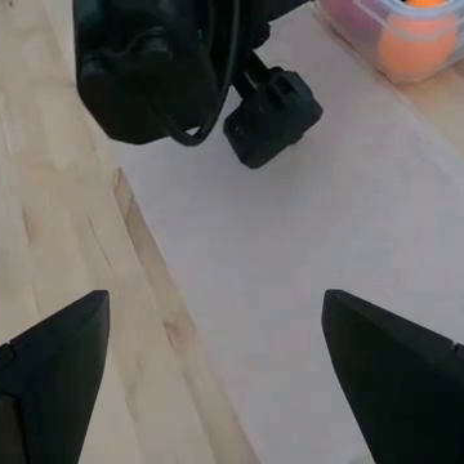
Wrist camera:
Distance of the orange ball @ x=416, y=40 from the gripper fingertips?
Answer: 29.6 cm
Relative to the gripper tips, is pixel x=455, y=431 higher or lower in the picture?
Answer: lower
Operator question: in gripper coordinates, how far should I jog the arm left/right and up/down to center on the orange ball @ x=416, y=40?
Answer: right 15.8 cm, then up 8.2 cm
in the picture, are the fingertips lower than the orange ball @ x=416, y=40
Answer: yes
